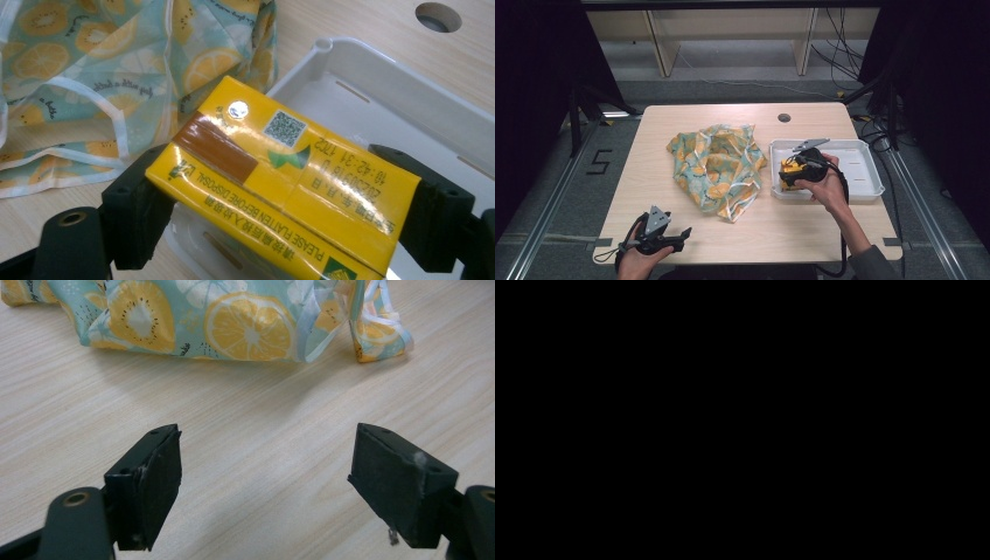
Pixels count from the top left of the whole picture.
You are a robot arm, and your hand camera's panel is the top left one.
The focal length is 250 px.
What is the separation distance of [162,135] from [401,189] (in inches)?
5.56

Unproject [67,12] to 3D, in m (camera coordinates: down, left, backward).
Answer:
(-0.136, 0.192, -0.268)

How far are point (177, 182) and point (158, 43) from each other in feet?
0.45

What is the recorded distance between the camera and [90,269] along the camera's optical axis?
0.154ft

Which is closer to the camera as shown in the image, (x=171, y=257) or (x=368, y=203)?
(x=368, y=203)

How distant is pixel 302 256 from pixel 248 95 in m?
0.05

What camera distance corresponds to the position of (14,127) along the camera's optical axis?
0.21 meters

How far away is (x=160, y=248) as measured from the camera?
17.6 cm

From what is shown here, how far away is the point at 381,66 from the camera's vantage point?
0.681ft

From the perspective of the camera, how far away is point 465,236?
0.07 metres

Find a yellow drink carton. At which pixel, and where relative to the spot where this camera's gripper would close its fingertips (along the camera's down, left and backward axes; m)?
(280, 180), offset (0.004, 0.000, 0.043)

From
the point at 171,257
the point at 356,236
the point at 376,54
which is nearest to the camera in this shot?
the point at 356,236

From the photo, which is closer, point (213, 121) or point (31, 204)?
point (213, 121)

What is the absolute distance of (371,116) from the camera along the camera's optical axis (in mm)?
221

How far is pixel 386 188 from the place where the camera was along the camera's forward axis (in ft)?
0.22

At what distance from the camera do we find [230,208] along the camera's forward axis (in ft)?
0.22

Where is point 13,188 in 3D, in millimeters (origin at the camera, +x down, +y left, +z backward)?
(37, 176, -190)

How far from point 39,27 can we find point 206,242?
279 millimetres
